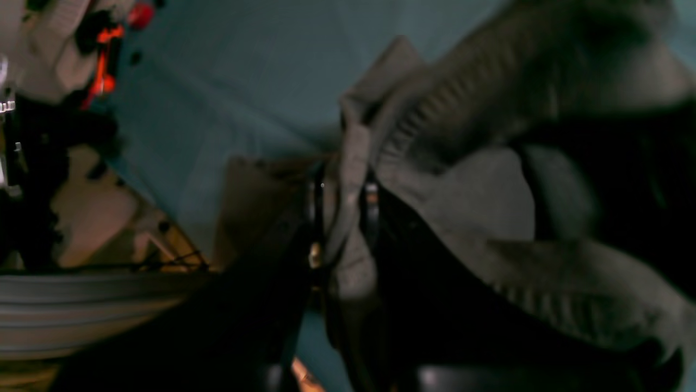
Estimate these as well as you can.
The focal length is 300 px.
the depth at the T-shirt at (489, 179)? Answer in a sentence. The T-shirt at (489, 179) sits about 0.199 m away.
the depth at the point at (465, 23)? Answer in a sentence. The point at (465, 23) sits about 0.260 m away.
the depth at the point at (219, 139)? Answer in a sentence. The point at (219, 139) sits about 0.365 m away.
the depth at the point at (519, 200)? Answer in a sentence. The point at (519, 200) sits about 0.198 m away.
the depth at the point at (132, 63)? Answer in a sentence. The point at (132, 63) sits about 0.489 m away.
